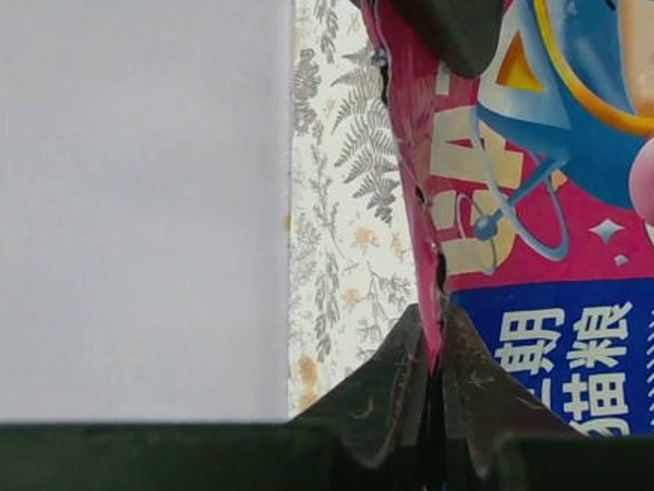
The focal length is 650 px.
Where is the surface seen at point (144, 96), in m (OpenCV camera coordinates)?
(-0.150, -0.126, 0.579)

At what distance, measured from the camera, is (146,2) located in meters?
0.572

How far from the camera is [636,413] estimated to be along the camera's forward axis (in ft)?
0.561

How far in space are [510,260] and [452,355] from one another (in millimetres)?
57

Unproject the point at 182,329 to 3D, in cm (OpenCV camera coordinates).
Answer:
(-12.8, 7.7, 62.3)

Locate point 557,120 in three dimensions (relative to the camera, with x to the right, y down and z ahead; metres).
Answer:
(0.057, -0.031, 0.152)

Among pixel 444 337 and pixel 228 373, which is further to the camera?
pixel 228 373

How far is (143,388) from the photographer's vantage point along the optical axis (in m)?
0.607

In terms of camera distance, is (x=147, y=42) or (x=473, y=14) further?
(x=147, y=42)

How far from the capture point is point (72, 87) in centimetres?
54.4

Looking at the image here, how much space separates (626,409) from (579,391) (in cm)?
1.7

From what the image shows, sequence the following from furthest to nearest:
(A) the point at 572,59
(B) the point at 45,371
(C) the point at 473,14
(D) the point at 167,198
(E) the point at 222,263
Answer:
(E) the point at 222,263 > (D) the point at 167,198 > (B) the point at 45,371 > (A) the point at 572,59 > (C) the point at 473,14

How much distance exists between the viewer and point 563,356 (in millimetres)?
166

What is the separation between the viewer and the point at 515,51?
14.7 centimetres

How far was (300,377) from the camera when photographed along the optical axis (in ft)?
2.160

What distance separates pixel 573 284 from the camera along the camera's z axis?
16.4 cm

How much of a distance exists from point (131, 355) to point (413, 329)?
511mm

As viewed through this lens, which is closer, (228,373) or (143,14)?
(143,14)

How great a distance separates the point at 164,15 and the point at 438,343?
53.8 cm

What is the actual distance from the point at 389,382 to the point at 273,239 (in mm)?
580

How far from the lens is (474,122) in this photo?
0.486 ft

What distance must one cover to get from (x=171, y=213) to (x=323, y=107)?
0.541 feet

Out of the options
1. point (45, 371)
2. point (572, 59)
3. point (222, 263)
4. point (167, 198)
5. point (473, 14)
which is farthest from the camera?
point (222, 263)
